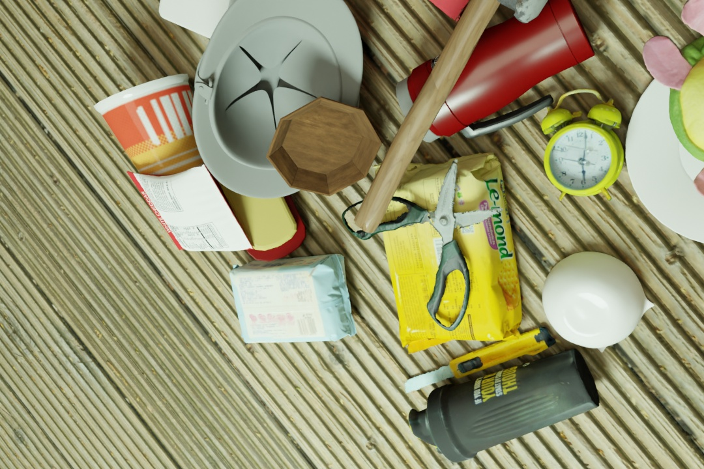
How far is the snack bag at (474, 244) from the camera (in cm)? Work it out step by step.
Edges: (435, 164), (464, 340)
Real span across the line of sight ~ 21.6 cm
Span in pixels = sqrt((464 - 435)**2 + (340 - 164)**2) = 178 px
Focal length ~ 600 px
Distance = focal length * real span / span in pixels = 600 * 21.6 / 178 = 72.8 cm
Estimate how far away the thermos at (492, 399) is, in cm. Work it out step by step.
Edges: (417, 437), (588, 368)
Real span across the line of sight ~ 22.6 cm
Span in pixels = sqrt((588 - 417)**2 + (437 - 368)**2) = 184 px
Distance = focal length * real span / span in pixels = 600 * 22.6 / 184 = 73.7 cm
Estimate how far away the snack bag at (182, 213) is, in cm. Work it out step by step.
Edges: (127, 173), (252, 247)
Real span across the line of sight ~ 18.8 cm
Span in pixels = sqrt((252 - 127)**2 + (247 - 173)**2) = 145 px
Distance = focal length * real span / span in pixels = 600 * 18.8 / 145 = 77.8 cm
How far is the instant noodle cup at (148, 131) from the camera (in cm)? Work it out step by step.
Edges: (95, 108), (189, 84)
Real span across the line of sight ~ 13.2 cm
Span in pixels = sqrt((189 - 95)**2 + (108 - 84)**2) = 97 px
Distance = focal length * real span / span in pixels = 600 * 13.2 / 97 = 81.6 cm
